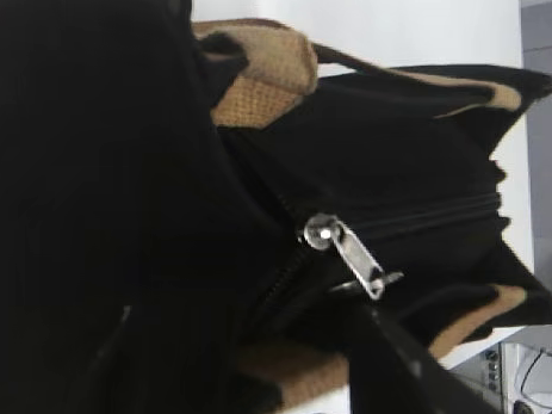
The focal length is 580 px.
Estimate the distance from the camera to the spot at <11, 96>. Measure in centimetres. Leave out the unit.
15.7
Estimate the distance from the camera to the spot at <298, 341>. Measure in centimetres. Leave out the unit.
15.6
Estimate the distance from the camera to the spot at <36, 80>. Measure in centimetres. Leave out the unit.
15.3
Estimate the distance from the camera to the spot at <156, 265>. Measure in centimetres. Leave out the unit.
14.6
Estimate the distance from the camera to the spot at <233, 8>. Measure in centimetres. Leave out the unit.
39.3
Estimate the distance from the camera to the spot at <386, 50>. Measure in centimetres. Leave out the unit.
52.1
